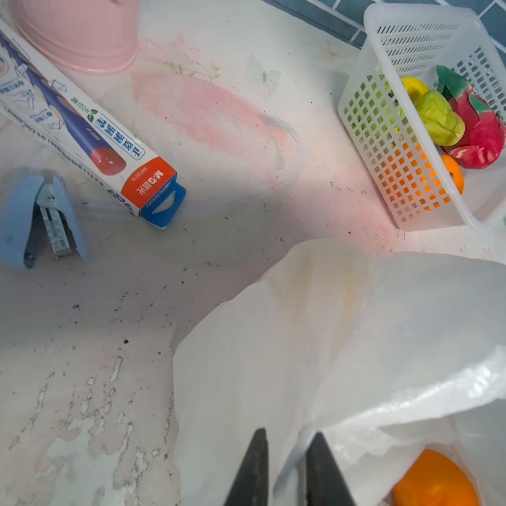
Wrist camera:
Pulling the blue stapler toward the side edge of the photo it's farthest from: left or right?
Right.
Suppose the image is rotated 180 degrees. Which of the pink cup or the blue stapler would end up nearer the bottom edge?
The pink cup.
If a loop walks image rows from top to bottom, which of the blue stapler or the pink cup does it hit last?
The blue stapler.
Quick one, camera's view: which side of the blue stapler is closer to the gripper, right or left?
Right.
